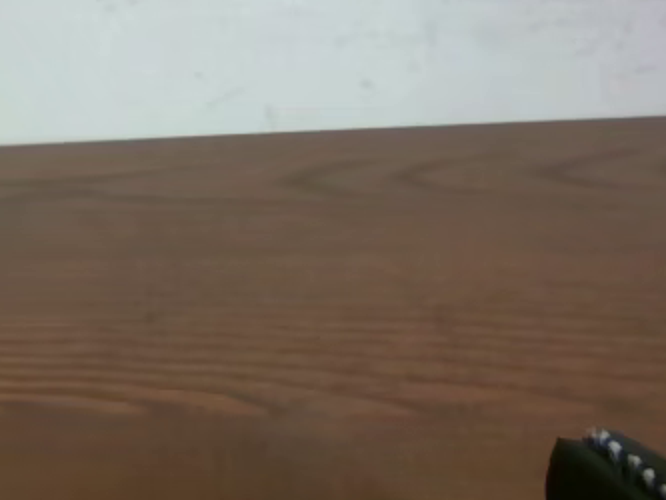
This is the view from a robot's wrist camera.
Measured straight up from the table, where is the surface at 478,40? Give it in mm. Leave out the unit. 77
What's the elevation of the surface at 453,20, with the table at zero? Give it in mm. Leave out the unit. 95
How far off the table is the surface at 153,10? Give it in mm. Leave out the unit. 119
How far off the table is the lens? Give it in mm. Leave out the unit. 246
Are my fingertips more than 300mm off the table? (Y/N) N
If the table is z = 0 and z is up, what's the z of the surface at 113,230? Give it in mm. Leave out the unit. 0
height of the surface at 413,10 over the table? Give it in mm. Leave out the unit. 105
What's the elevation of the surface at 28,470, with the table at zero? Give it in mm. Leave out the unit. 0
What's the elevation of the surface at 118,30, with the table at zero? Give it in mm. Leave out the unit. 103
